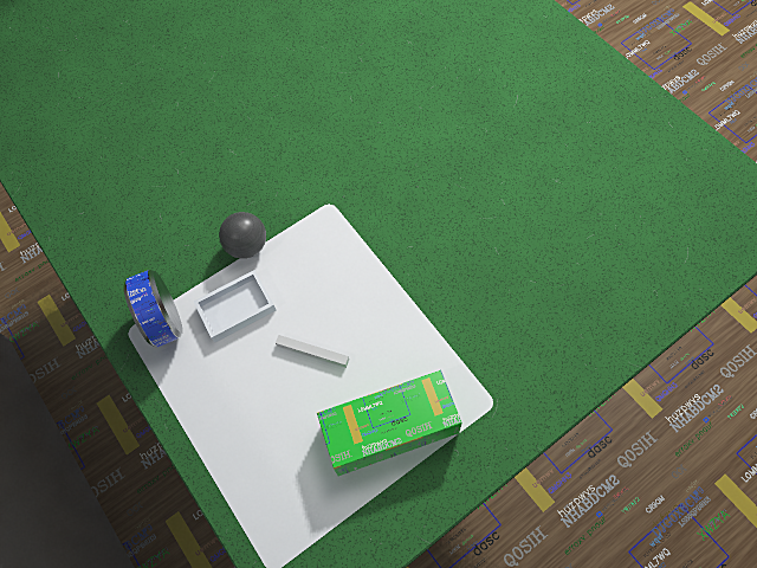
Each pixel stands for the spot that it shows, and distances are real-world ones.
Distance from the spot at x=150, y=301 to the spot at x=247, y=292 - 0.12 metres
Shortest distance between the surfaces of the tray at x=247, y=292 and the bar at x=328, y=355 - 0.03 metres
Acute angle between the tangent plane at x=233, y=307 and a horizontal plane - 0°
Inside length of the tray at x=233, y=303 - 0.07 metres
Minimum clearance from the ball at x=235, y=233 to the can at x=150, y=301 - 0.08 metres
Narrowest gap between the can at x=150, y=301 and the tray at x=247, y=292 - 0.02 metres
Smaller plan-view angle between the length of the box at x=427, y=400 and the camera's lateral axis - 19°
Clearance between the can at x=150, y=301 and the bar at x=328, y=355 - 0.11 metres
